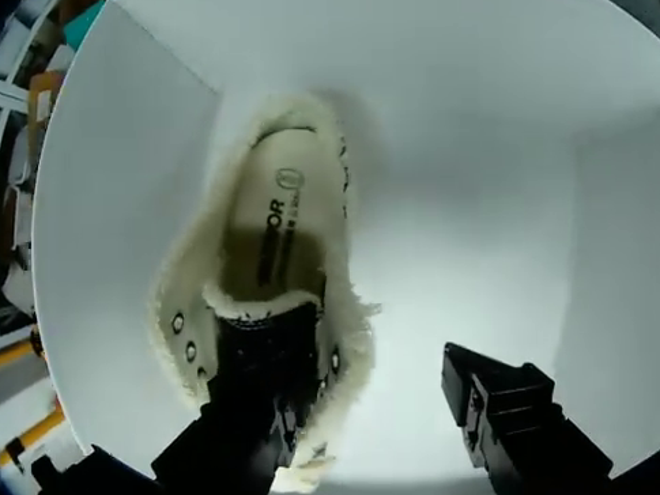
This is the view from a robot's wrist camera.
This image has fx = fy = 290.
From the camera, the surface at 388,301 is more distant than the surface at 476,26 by 9.8 cm.
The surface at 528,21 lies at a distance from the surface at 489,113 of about 9.7 cm.
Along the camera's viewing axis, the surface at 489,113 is 16.3 cm out.
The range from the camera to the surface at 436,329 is 18.4 cm.
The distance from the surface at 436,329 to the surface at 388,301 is 4.0 cm.
